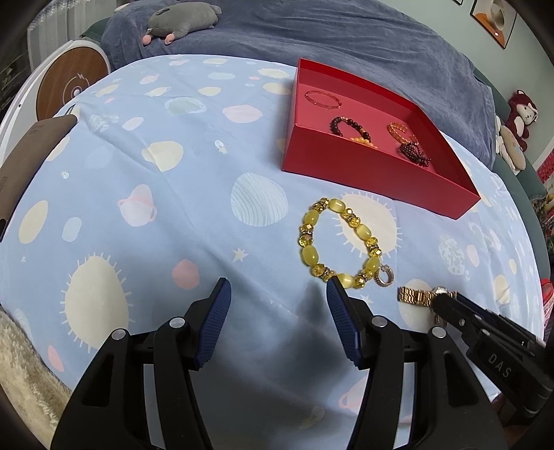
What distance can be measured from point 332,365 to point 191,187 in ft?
0.528

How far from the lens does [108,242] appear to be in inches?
4.63

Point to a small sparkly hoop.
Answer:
(385, 277)

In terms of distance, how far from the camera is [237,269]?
0.130m

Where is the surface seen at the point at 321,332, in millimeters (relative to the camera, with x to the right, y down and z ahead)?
(27, 66, 118)

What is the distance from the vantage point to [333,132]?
0.234 m

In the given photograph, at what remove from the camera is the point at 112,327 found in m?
0.091

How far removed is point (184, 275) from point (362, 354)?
0.107 metres

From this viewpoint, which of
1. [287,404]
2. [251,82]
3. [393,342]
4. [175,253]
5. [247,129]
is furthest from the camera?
[251,82]

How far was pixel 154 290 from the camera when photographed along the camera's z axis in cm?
11.1

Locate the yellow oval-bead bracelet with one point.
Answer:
(341,242)

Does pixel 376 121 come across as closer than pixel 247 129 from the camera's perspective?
No

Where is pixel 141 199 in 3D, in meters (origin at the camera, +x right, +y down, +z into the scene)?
(-0.105, -0.020, 0.141)

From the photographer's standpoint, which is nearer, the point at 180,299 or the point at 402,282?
the point at 180,299

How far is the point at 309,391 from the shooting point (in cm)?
9.7

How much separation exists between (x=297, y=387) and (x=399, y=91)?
3.439 feet

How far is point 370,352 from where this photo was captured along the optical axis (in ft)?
0.209

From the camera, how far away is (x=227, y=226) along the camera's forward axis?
0.474 feet

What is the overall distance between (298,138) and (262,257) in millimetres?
91
